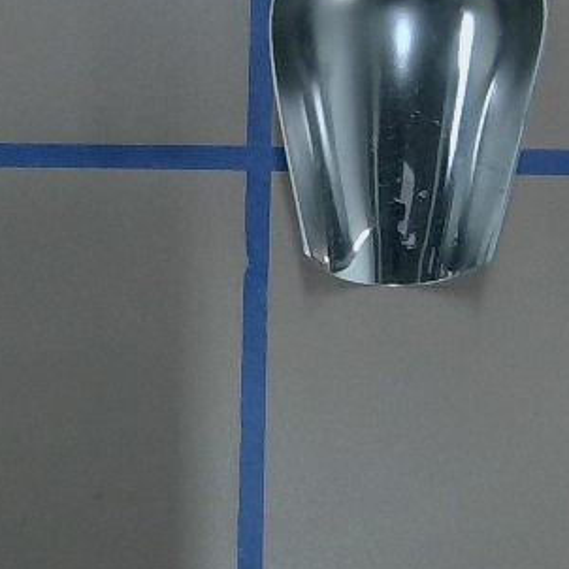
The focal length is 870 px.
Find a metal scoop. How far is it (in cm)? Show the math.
Location: (409, 83)
Endpoints: (272, 10), (545, 10)
Size in the image = 545 − 272 = 273 px
Real size ≈ 9.5 cm
Distance = focal length × real size ÷ size in the image = 870 × 9.5 ÷ 273 = 30.3 cm
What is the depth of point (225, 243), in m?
0.35
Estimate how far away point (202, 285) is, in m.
0.35
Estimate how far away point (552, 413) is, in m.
0.34
